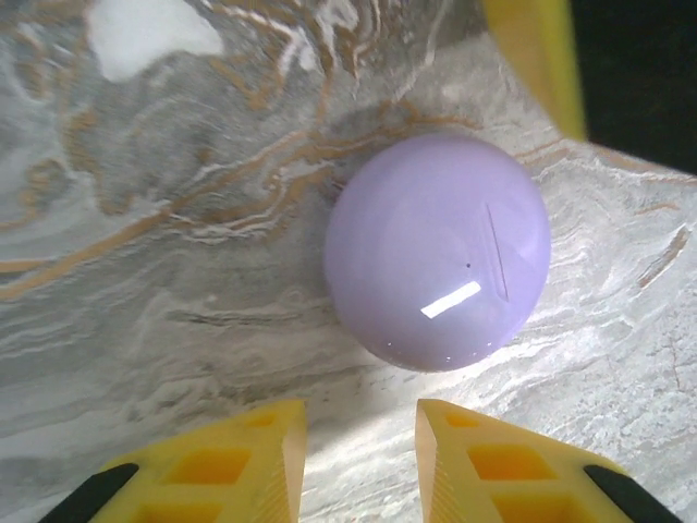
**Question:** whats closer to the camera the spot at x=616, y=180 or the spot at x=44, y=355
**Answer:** Closer: the spot at x=44, y=355

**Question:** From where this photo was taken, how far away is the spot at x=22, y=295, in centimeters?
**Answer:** It's about 7.8 cm away.

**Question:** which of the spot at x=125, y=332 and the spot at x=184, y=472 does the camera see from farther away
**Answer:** The spot at x=125, y=332 is farther.

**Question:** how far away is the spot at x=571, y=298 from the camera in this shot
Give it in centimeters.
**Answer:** Depth: 12.1 cm.

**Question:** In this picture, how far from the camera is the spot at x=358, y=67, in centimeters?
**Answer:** Maybe 9.0 cm.

